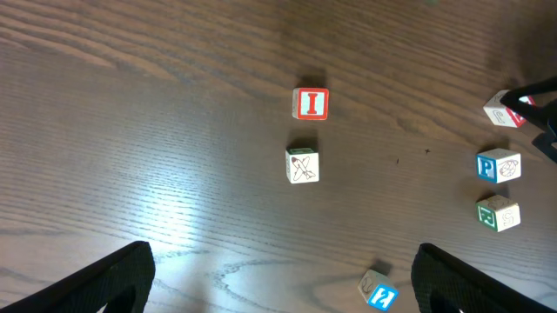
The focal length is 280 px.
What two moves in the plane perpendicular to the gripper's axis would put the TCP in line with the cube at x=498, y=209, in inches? 10.1 in right / 5.1 in down
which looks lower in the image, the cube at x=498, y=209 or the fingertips the fingertips
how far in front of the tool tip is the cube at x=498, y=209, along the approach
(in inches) about 7.8 in
